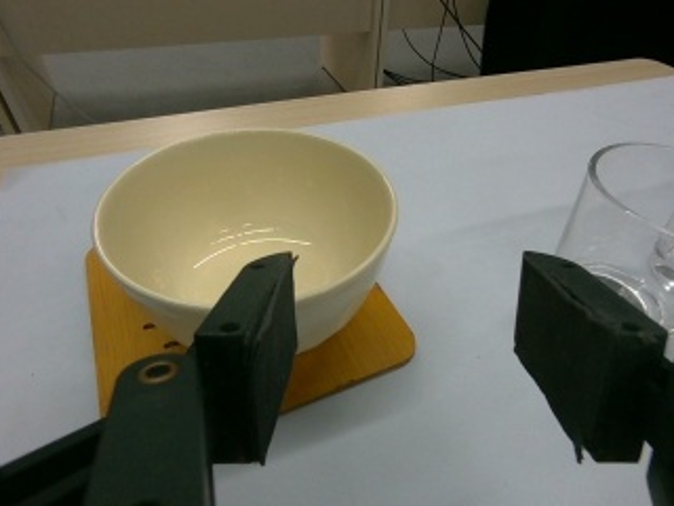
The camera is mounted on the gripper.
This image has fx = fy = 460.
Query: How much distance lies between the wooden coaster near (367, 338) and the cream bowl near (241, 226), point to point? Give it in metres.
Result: That's roughly 0.09 m.
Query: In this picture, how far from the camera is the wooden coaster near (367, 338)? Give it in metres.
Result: I'd estimate 0.22 m.
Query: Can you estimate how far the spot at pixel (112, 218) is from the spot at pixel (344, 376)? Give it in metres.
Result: Around 0.12 m.
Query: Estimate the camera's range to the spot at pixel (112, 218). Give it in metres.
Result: That's 0.19 m.
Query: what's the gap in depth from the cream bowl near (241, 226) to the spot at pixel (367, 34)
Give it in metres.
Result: 1.46 m more distance.
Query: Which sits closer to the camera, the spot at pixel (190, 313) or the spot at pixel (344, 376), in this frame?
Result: It's the spot at pixel (190, 313).
